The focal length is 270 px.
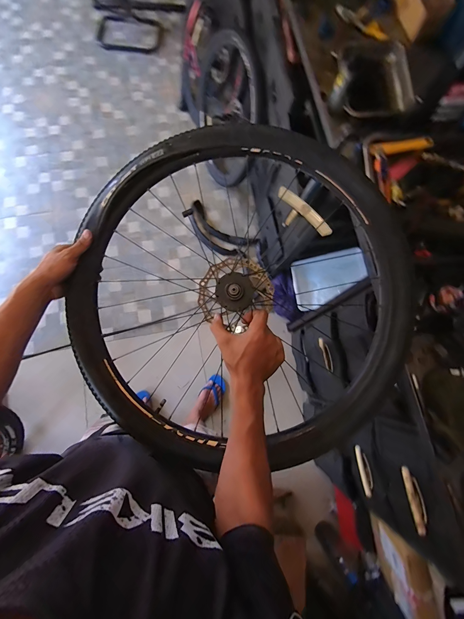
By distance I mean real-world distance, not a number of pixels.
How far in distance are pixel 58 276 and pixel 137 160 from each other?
26.0cm

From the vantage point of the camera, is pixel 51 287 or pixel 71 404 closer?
pixel 51 287

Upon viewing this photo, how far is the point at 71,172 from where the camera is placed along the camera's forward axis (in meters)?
1.65

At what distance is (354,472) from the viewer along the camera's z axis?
90.1cm

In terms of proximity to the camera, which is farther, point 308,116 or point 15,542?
point 308,116

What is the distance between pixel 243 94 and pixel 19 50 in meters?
1.62

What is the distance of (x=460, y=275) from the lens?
614 mm

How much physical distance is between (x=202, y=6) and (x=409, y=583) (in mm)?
2585

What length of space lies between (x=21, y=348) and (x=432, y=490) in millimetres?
851

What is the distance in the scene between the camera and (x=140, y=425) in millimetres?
496

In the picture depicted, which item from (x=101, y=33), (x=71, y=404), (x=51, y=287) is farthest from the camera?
(x=101, y=33)

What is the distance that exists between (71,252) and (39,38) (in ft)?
8.00

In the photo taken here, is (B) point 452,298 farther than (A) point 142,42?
No

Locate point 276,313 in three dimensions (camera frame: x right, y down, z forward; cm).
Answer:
(24.8, 2.2, 152.6)

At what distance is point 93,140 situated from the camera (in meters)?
1.69

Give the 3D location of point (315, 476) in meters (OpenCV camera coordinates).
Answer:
(0.413, 0.824, 1.355)

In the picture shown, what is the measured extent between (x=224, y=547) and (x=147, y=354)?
1157 mm

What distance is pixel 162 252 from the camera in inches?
63.77

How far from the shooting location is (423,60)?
0.86 meters

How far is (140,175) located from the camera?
1.696 ft

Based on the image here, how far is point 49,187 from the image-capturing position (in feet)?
5.30

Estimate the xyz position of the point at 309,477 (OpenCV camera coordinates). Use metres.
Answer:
(0.386, 0.836, 1.366)

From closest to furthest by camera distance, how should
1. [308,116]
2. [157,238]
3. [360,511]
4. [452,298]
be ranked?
1. [452,298]
2. [308,116]
3. [360,511]
4. [157,238]
